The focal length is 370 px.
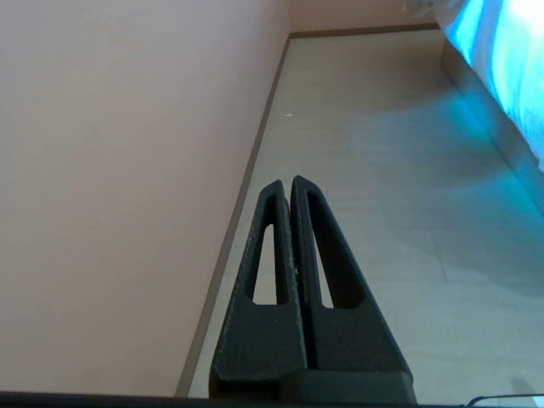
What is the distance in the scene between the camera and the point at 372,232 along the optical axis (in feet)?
3.56

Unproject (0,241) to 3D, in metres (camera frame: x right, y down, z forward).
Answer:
(-0.240, 0.033, 0.319)

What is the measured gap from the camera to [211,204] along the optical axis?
3.073 ft

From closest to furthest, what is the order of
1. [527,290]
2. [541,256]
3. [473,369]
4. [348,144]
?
1. [473,369]
2. [527,290]
3. [541,256]
4. [348,144]

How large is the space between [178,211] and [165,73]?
254 mm

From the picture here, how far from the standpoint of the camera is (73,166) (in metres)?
0.42

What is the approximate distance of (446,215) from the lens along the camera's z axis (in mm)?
1115

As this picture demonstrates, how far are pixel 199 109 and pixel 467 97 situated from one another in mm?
1272

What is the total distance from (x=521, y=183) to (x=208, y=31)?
102.9cm

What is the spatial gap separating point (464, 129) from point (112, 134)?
1.39 m

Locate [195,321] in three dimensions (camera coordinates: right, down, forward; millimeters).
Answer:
(-170, 262, 827)

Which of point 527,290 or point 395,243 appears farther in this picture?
point 395,243

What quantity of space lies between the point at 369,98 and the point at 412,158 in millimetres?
531

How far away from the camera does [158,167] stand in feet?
2.08

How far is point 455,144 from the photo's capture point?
140.1 cm

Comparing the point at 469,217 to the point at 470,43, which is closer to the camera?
the point at 469,217

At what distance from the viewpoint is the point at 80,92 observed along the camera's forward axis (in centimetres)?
42.6

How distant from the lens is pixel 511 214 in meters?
1.10

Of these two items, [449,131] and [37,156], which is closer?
[37,156]

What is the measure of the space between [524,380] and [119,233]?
800 millimetres

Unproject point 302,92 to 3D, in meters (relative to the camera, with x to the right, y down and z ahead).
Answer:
(0.150, -0.561, 1.903)

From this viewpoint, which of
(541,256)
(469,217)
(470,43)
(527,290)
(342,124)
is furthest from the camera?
(342,124)

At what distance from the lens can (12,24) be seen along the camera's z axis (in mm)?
332
